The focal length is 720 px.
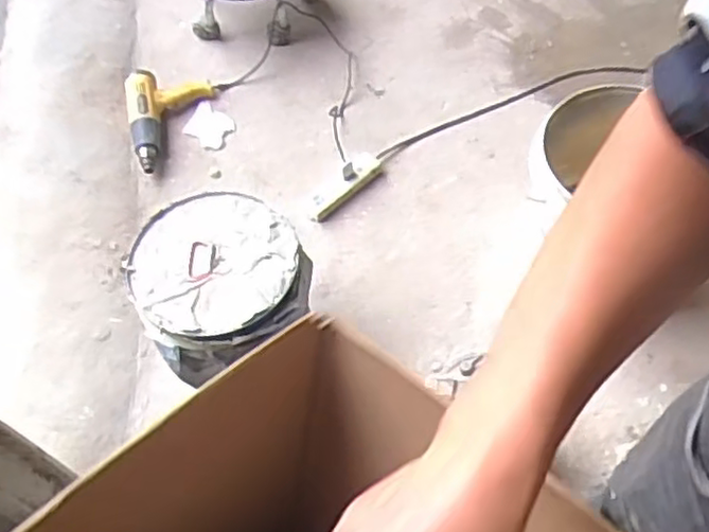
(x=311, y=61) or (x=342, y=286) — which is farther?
(x=311, y=61)

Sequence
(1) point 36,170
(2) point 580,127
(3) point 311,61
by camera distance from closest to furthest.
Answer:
(2) point 580,127
(1) point 36,170
(3) point 311,61

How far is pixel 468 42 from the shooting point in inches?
73.16

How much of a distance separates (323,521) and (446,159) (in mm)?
921

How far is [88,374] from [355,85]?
90.0 centimetres

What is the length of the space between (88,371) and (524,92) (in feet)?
3.793

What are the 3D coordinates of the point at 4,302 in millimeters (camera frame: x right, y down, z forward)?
(-694, 73, 1472)

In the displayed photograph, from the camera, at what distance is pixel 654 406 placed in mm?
644

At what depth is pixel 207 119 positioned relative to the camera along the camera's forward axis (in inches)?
69.27

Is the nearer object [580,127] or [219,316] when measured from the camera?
[219,316]

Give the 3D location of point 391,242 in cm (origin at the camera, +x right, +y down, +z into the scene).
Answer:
(8.0, -5.1, 154.5)

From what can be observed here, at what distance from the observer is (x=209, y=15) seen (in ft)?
6.204

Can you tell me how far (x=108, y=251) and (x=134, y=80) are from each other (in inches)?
18.56

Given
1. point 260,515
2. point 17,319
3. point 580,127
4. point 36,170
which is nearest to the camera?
point 260,515

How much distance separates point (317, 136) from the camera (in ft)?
5.649

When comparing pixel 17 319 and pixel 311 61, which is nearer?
pixel 17 319

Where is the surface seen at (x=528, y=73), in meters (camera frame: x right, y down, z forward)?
(0.428, -0.474, 1.768)

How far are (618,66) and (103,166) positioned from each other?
4.194ft

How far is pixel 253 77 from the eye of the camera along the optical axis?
6.049 feet

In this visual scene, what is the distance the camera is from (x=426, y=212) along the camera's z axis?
1.596 m

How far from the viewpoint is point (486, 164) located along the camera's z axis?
1.648 meters

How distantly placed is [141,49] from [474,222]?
3.259 ft

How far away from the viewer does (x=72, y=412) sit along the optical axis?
52.48 inches
